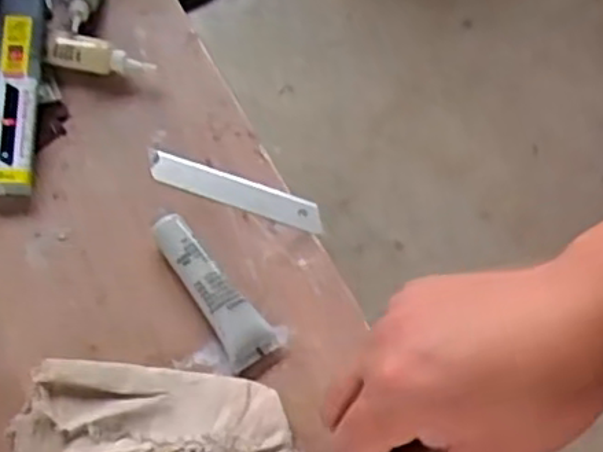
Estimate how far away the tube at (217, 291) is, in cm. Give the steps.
Edges: (171, 213), (260, 361)
Actual span ≈ 8.8 cm
Span in the image = √((260 - 171)² + (361 - 213)²) = 173 px
Focal length ≈ 850 px
Depth = focal length · actual span / span in the image = 850 · 8.8 / 173 = 43.2 cm
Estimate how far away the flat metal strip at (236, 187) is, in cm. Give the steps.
Edges: (150, 163), (321, 220)
Actual span ≈ 10.0 cm
Span in the image = √((321 - 150)² + (220 - 163)²) = 180 px
Depth = focal length · actual span / span in the image = 850 · 10.0 / 180 = 47.2 cm
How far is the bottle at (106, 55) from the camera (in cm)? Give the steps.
Edges: (45, 46), (157, 68)
Actual span ≈ 6.7 cm
Span in the image = √((157 - 45)² + (68 - 46)²) = 114 px
Depth = focal length · actual span / span in the image = 850 · 6.7 / 114 = 50.0 cm
